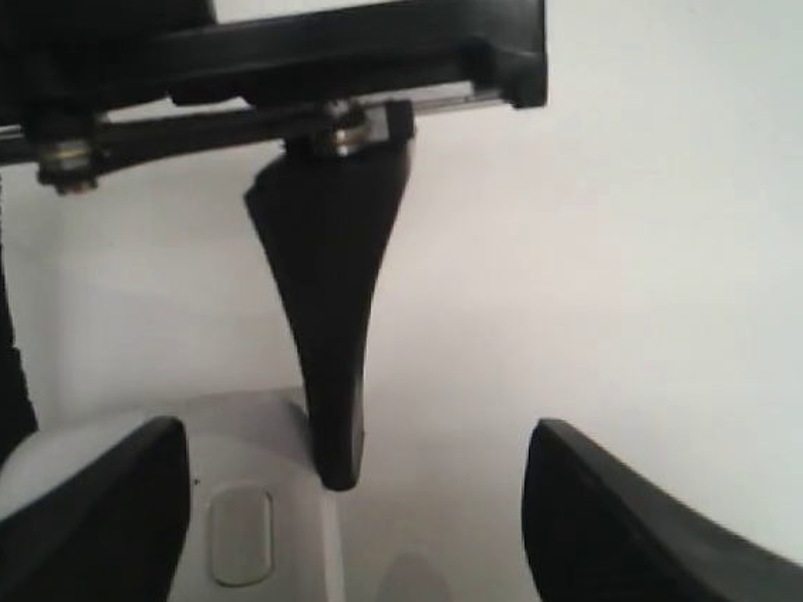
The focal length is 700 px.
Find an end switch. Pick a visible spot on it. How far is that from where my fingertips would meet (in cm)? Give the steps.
Where the fingertips would meet: at (355, 505), depth ≈ 12.0 cm
End switch: at (242, 537), depth ≈ 13.7 cm
Ahead = object depth − fingertip depth = 13.7 − 12.0 = 1.7 cm
Right of the fingertips ≈ -2.2 cm
Down from the fingertips ≈ 1.1 cm
Distance = √(ahead² + right² + down²) = √(1.7² + (-2.2)² + 1.1²) = 3.0 cm
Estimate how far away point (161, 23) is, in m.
0.098
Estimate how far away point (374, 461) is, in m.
0.171
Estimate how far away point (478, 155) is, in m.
0.222
